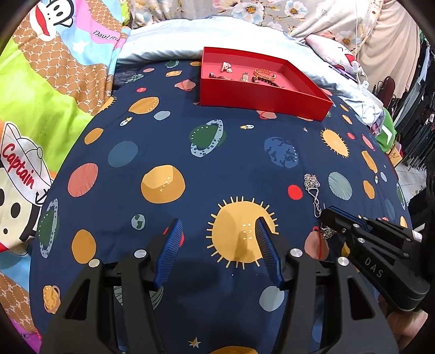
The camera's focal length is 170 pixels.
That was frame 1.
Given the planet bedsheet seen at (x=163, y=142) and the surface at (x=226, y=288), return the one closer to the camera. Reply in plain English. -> The surface at (x=226, y=288), it seems.
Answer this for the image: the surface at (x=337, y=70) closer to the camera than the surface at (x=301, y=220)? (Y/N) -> N
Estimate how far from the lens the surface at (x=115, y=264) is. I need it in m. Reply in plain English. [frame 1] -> It's 0.068 m away.
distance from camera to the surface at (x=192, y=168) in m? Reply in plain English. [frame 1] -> 0.179 m.
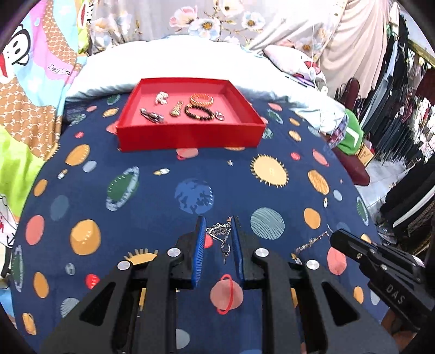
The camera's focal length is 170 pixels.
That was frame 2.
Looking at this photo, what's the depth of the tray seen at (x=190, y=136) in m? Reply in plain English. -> It's roughly 0.249 m from the lens.
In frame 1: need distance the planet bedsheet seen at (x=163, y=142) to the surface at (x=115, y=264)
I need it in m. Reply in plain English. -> 0.157 m or so.
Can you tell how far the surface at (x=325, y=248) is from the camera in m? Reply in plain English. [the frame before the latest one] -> Roughly 0.141 m.
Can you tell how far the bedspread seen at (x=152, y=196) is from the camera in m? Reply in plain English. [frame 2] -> Looks like 0.202 m.
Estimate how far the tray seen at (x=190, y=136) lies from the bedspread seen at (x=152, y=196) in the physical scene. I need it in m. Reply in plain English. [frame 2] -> Around 0.107 m.
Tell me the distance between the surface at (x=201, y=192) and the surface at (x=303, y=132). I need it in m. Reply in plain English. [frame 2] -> I'd say 0.341 m.
